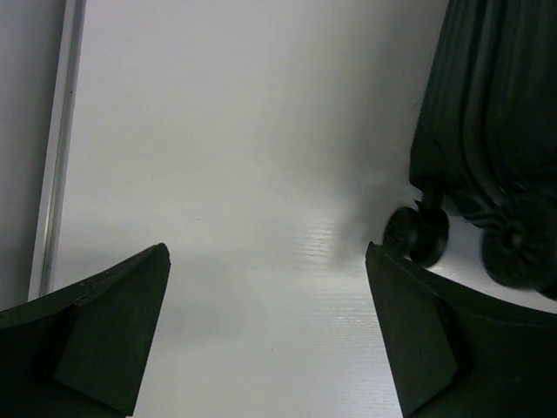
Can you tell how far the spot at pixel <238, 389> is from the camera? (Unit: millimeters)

313 mm

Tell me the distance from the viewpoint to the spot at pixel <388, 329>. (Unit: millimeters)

121 mm

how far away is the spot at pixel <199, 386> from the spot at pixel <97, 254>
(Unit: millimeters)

153 mm

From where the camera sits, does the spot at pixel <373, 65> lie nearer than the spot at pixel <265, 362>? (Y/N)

N

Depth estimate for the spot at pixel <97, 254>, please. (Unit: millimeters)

315 mm

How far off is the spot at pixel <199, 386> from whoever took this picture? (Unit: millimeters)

310 mm

